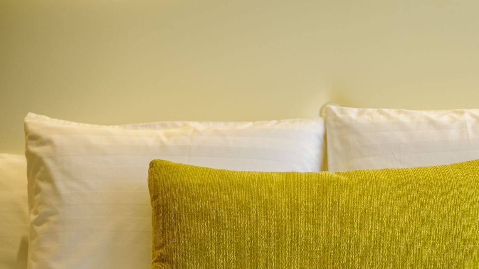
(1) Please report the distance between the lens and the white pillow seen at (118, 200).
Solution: 1.38 m
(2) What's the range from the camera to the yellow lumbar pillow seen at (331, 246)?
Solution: 1.18 m
